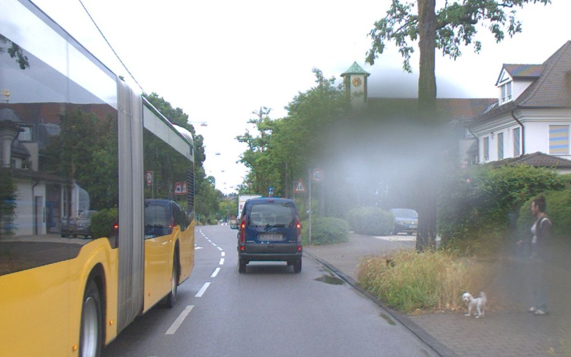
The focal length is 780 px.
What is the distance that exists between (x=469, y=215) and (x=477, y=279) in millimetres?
13523

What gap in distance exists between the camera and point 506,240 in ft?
79.9

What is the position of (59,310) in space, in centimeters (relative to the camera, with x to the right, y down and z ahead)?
(-156, 87, 541)

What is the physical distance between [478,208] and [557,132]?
1627cm

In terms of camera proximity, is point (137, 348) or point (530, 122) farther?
point (530, 122)

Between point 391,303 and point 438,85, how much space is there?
4.56m

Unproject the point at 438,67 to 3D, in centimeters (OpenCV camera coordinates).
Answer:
(288, -199, 1468)

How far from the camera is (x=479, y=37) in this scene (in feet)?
57.6

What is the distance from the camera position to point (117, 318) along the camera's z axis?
24.5ft

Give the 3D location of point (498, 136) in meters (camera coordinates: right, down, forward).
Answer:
(11.86, -2.21, 43.29)

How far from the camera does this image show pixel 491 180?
24.7 meters

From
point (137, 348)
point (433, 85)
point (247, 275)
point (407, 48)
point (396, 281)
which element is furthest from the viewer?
point (247, 275)

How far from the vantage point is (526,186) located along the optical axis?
24.6 meters

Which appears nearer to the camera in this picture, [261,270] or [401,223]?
[261,270]

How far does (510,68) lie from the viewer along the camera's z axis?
4257 centimetres

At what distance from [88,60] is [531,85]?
38.4m

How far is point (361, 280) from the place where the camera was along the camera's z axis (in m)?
15.9

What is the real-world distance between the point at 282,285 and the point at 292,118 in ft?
83.3

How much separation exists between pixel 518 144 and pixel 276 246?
24.6m

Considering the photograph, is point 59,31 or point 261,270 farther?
point 261,270

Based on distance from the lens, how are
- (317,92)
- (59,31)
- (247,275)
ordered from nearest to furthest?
(59,31) → (247,275) → (317,92)

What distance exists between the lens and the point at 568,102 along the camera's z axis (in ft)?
127

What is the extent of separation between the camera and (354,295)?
14279 millimetres
